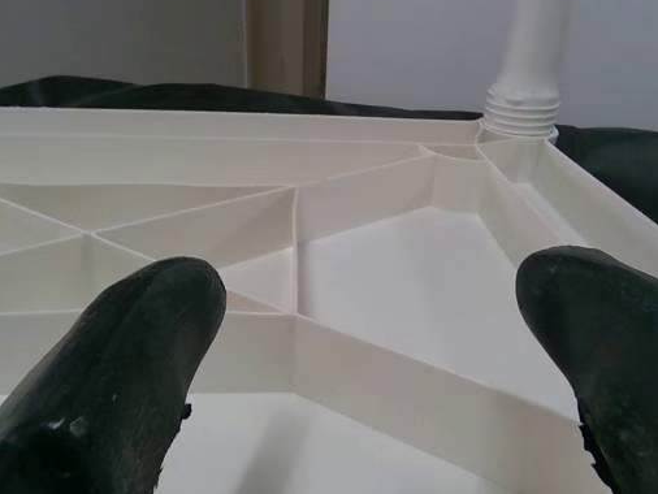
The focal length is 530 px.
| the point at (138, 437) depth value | 7 cm |
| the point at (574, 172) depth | 28 cm |
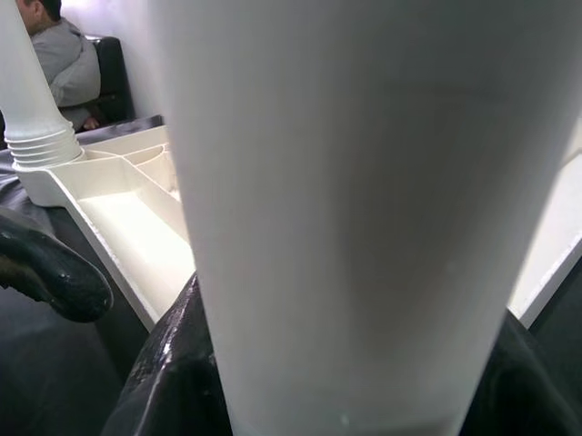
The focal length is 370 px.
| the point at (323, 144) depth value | 5 cm |
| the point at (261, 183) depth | 5 cm |
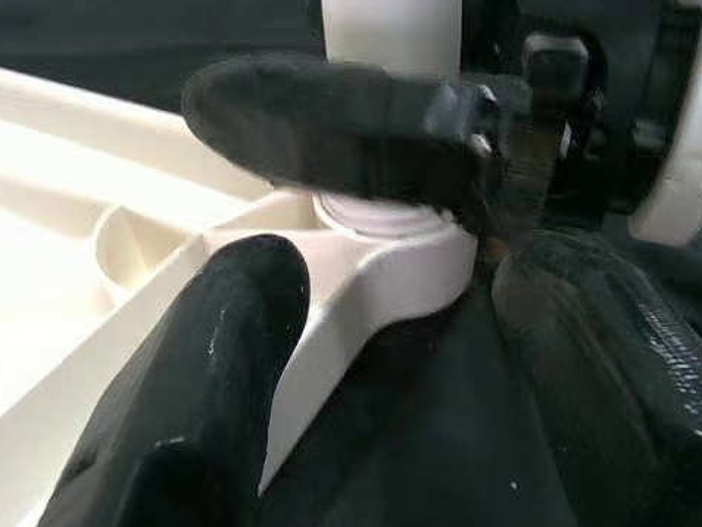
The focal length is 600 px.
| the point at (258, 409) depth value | 7 cm |
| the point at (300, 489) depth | 18 cm |
